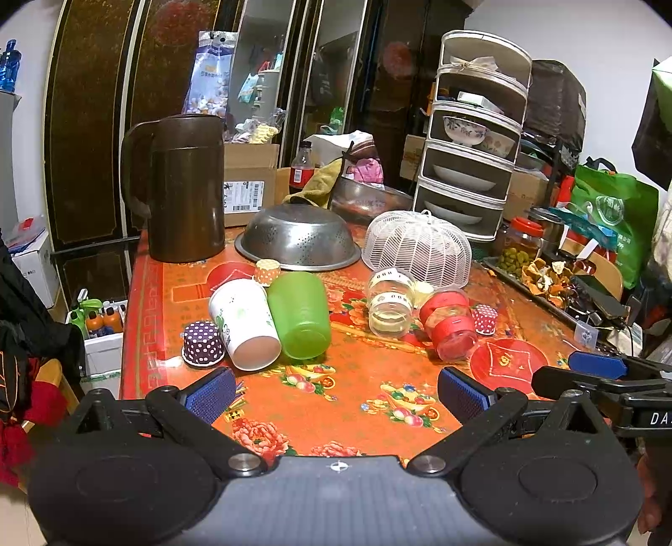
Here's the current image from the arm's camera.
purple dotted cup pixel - [201, 344]
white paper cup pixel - [246, 322]
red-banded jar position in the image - [449, 324]
